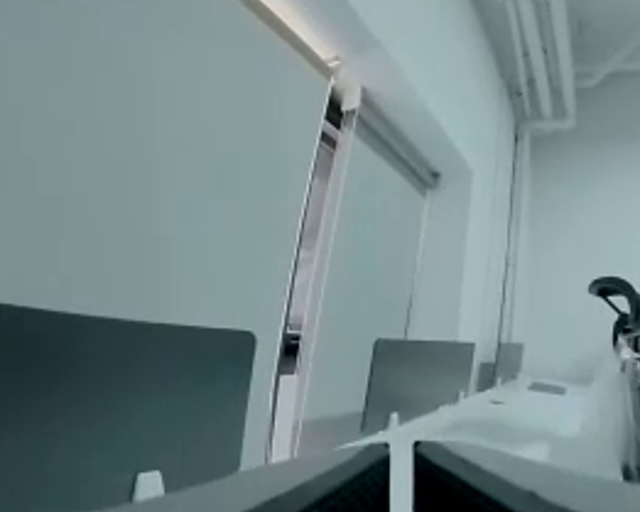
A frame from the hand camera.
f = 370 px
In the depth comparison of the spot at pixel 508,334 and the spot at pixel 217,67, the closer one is the spot at pixel 217,67.
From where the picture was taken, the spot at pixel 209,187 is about 73.8 centimeters away.
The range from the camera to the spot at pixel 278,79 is 86.1 centimeters.
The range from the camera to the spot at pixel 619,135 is 223.4 centimeters.
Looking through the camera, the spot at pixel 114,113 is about 57.8 centimeters away.
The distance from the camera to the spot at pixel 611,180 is 221.8 centimeters.
